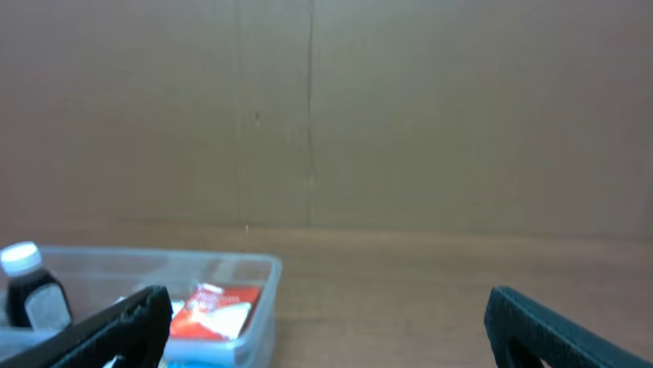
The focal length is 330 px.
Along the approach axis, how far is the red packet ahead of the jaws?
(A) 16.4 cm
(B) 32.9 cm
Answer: A
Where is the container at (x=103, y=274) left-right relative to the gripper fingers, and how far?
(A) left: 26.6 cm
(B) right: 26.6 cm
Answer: A
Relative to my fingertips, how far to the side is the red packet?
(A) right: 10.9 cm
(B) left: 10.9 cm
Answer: B
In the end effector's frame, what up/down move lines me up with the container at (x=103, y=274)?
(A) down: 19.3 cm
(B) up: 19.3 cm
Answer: A
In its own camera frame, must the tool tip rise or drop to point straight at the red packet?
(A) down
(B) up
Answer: A
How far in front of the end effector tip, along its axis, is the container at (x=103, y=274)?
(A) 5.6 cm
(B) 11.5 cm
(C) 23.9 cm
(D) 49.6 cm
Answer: C
